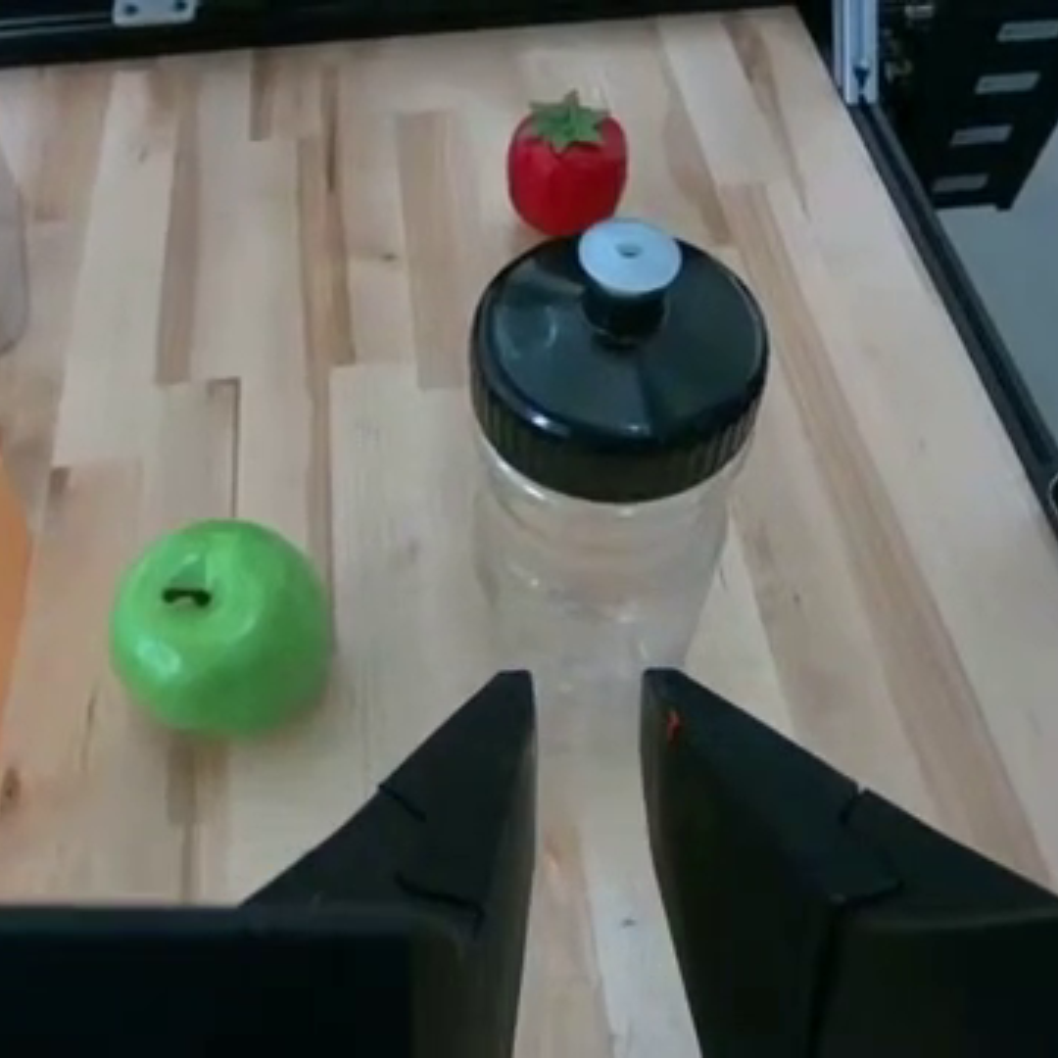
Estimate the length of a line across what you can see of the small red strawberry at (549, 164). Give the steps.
Real span ≈ 6.1 cm
Endpoints: (506, 164), (627, 164)
Span in the image = 627 - 506 = 121 px
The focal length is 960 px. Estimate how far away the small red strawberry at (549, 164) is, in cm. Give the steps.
Distance = focal length · real span / span in the image = 960 · 6.1 / 121 = 48.4 cm
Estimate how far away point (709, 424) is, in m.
0.20
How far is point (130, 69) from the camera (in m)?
0.61
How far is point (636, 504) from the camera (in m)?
0.22
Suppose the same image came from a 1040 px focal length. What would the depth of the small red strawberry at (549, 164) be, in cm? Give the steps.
Distance = focal length · real span / span in the image = 1040 · 6.1 / 121 = 52.4 cm
